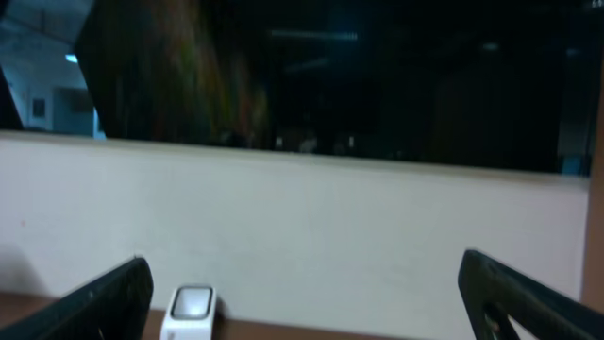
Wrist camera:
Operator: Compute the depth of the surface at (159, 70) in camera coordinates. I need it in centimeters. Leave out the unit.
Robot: 65.0
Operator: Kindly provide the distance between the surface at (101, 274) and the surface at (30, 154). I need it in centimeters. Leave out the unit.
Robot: 31.5
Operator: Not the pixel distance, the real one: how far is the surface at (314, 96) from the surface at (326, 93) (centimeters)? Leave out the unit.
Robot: 2.4
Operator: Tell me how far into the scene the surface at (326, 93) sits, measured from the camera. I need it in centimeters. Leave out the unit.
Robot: 63.2
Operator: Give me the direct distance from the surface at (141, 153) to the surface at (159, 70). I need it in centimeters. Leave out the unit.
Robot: 18.2
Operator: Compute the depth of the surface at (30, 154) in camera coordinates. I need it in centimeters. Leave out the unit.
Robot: 68.5
